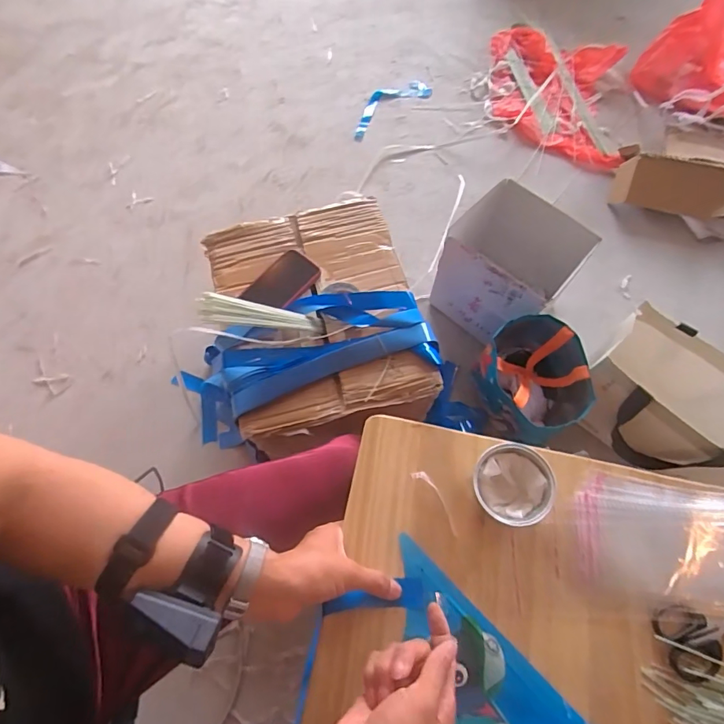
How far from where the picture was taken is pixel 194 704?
0.872 meters

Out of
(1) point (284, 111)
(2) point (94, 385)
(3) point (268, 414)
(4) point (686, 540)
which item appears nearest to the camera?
(4) point (686, 540)

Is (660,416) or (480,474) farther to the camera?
(660,416)

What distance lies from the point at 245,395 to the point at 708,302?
3.899ft

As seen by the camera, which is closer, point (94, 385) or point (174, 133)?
point (94, 385)

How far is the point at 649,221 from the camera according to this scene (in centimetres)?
132.9

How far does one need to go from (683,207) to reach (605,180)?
0.720 ft

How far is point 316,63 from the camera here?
1.587 m

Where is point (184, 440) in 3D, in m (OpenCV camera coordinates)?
(-0.415, 0.184, 1.082)

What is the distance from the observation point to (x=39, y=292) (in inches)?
49.20

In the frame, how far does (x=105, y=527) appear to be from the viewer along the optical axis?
353mm

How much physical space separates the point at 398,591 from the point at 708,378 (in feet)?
2.688

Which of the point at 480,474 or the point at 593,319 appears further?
the point at 593,319

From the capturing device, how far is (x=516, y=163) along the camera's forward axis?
1423 millimetres

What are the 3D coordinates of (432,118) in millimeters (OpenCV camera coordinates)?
(226, -782, 1490)

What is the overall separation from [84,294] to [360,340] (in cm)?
87.3

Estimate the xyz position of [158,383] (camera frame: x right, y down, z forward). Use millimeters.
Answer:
(-502, 54, 1144)

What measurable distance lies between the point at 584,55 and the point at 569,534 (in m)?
1.683

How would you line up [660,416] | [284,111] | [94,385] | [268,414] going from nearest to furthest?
[268,414] < [660,416] < [94,385] < [284,111]

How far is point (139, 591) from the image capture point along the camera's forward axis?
358 millimetres

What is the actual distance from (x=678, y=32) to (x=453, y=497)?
1811 mm

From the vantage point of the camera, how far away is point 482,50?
63.97 inches

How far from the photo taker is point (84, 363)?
3.815 feet
